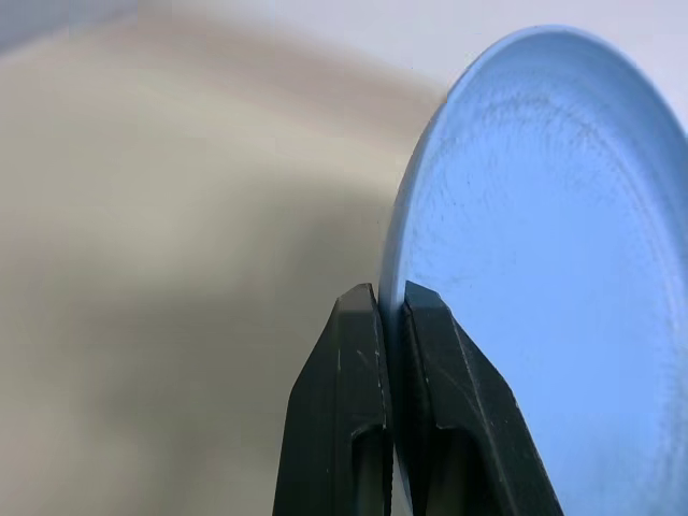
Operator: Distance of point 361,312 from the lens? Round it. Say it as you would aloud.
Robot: three inches
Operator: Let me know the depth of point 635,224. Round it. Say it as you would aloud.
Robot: seven inches
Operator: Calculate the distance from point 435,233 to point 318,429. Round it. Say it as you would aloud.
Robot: three inches
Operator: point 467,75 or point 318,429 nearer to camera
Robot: point 318,429
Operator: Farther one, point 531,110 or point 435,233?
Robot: point 531,110
